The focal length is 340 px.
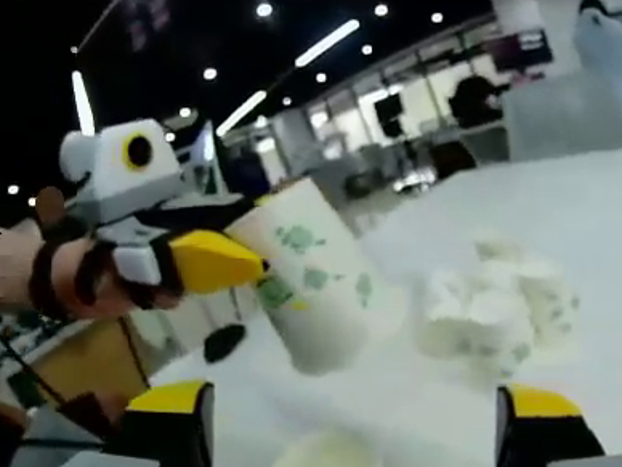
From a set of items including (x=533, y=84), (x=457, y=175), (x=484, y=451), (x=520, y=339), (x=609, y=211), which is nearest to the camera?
(x=484, y=451)

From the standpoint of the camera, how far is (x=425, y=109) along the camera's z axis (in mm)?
5075

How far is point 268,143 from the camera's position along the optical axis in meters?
5.674

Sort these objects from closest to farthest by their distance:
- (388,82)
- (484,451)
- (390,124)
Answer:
(484,451) → (390,124) → (388,82)

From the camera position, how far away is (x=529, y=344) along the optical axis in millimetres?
226

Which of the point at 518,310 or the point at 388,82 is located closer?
the point at 518,310

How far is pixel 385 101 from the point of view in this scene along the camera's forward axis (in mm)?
4605

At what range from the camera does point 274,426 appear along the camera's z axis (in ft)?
1.095

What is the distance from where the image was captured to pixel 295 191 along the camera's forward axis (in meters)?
0.155

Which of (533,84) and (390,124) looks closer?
(533,84)

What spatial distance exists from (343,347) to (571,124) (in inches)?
44.41

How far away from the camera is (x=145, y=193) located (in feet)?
0.718

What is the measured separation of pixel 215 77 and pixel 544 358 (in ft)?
16.915

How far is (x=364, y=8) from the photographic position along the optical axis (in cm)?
377.8

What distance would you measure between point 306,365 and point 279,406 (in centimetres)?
24.9

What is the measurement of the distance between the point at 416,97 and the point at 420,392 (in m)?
5.597

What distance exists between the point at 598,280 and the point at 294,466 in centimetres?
39.2

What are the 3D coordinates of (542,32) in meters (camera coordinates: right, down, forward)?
(1.945, -1.784, 2.069)

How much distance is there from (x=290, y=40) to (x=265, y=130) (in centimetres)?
179.4

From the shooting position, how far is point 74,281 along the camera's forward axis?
0.199m

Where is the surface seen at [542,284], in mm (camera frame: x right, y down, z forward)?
(201, 45, 246)

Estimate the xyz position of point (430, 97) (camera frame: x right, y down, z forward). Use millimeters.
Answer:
(1892, -2238, 4987)

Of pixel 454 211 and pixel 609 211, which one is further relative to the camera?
pixel 454 211
